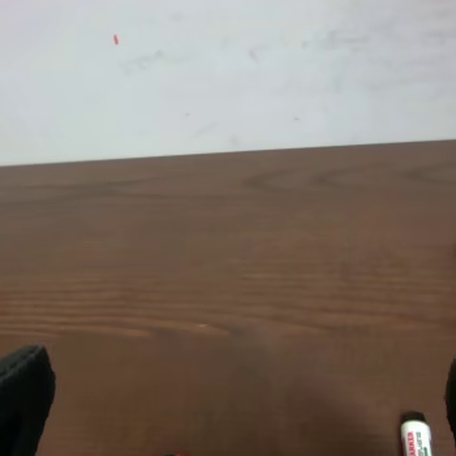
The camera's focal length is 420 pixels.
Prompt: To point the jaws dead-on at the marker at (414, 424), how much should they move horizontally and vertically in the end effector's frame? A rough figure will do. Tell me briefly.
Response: It's 10 cm right and 14 cm down.

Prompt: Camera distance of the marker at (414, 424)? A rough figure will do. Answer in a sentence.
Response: The z-distance from the camera to the marker at (414, 424) is 24 cm.

